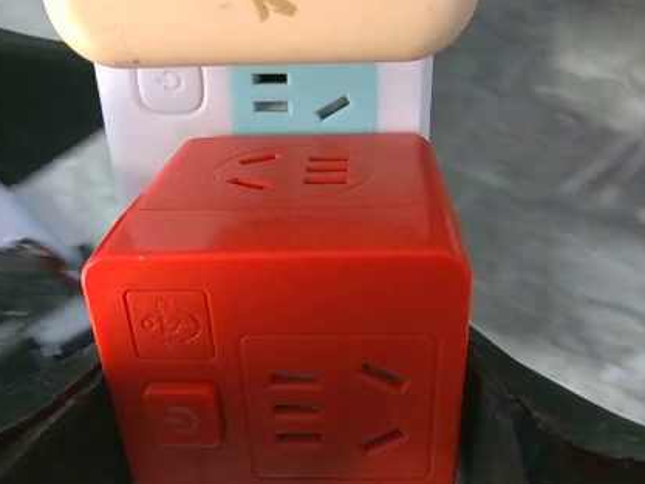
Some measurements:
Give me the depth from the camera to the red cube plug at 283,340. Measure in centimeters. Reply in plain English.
The estimated depth of the red cube plug at 283,340 from the camera is 9.4 cm.

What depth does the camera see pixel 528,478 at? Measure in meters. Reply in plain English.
The distance from the camera to pixel 528,478 is 0.074 m.

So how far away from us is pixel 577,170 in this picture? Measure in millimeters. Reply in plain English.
Pixel 577,170 sits 167 mm from the camera.

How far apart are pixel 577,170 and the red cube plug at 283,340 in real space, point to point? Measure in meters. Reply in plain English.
Measured point to point, pixel 577,170 and the red cube plug at 283,340 are 0.112 m apart.

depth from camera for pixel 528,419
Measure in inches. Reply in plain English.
In camera coordinates, pixel 528,419 has a depth of 3.1 in.

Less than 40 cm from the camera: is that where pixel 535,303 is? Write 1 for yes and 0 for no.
1

